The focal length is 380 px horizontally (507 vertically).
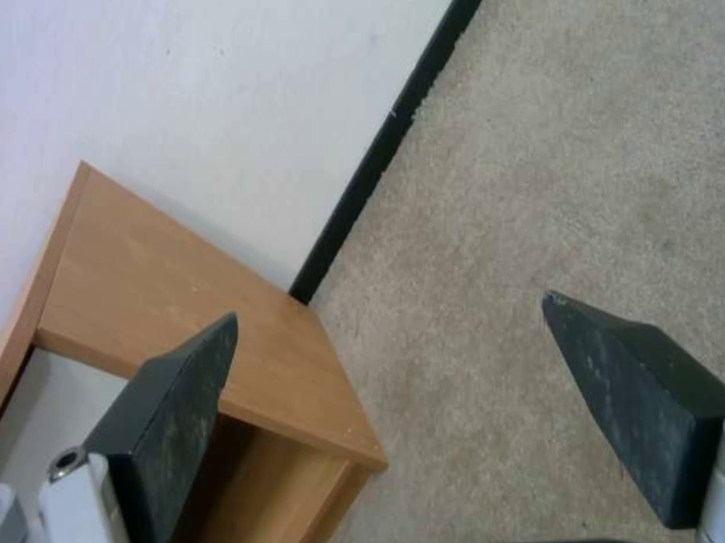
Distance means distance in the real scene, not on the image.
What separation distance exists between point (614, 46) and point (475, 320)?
357 millimetres

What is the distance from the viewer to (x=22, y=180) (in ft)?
1.799

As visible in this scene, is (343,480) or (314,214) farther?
(314,214)

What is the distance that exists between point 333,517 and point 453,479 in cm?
20.2

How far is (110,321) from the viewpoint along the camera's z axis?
1.150 ft

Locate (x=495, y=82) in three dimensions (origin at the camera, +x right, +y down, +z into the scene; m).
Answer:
(0.239, -0.255, 0.677)

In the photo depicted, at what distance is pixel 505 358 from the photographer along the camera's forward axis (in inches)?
19.25

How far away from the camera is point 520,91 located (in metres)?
0.631

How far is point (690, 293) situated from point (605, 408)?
39.6 centimetres

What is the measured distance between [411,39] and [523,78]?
0.244m

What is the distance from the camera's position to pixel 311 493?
553 millimetres

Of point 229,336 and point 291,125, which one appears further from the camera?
point 291,125

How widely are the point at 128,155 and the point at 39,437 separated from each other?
382mm

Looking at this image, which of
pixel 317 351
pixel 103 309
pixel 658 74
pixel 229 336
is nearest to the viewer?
pixel 229 336

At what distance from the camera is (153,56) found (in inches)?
22.58

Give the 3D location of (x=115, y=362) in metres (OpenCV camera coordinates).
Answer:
(-0.215, 0.059, 0.325)

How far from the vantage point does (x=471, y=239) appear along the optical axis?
1.940 feet

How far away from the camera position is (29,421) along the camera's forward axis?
31.6 cm

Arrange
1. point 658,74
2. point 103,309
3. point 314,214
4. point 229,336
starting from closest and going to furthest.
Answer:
point 229,336 → point 103,309 → point 658,74 → point 314,214

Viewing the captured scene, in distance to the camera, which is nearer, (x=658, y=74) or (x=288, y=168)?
(x=658, y=74)

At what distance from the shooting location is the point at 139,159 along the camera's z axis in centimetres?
61.0

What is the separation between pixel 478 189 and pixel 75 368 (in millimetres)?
554

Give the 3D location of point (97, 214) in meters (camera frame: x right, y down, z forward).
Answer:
(-0.329, -0.054, 0.466)
